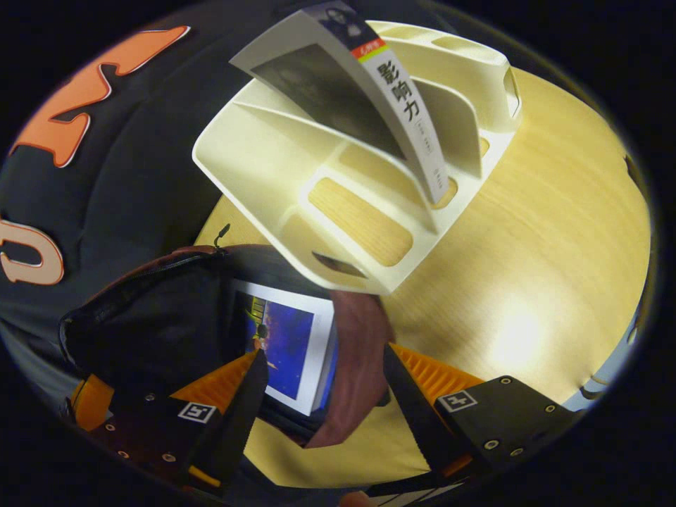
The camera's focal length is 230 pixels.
From where the camera is, is the spot at pixel [298, 365] the more distant one compared to the white bookshelf located at [284, 176]?
Answer:
nope
Find the distance between the spot at pixel [346, 192] and the camera. Measure in millimetres. Number only.
Answer:
290
In the actual world, the white bookshelf located at [284, 176] is how far from the spot at pixel [298, 365]? Measure in millimetres. Number only.
Answer:
272
Camera-to-spot at pixel [398, 346] range? Measure in millimetres. Number only.
Answer:
134
Say the depth of the spot at pixel [411, 189]. Measure in millimetres. Number only.
Answer:
249
Please compare the spot at pixel [211, 105] and the spot at pixel [405, 102] and say which is nearer to the camera.
Answer:
spot at pixel [405, 102]
From this vantage point, how far off is the spot at pixel [211, 110]? Measure in millimetres. Number only.
Answer:
299
